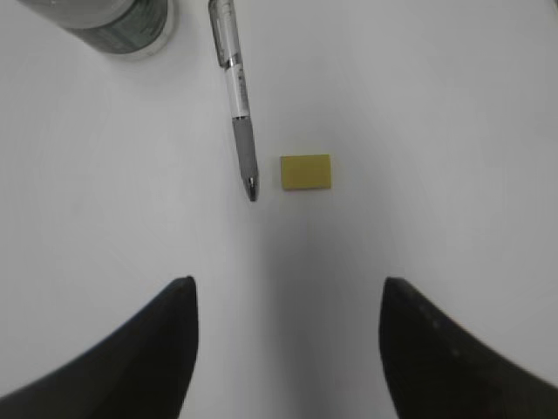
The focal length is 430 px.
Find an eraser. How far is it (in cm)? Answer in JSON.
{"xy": [305, 171], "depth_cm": 27.4}
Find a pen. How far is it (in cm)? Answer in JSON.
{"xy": [237, 97], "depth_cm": 27.1}
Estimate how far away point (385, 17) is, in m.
0.280
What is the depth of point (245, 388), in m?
0.293
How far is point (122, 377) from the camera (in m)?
0.072
